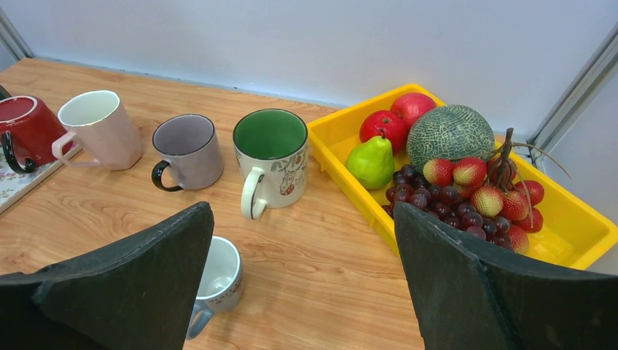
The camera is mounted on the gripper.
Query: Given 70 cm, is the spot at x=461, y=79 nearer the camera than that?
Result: yes
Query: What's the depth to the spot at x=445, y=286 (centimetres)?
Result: approx. 9.8 cm
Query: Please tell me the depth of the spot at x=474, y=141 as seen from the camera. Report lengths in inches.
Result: approx. 16.3 in
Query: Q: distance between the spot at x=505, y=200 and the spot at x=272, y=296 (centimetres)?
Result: approx. 31.6 cm
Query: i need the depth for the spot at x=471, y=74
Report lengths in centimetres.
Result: approx. 54.8 cm
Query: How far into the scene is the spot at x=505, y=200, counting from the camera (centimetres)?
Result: approx. 39.0 cm
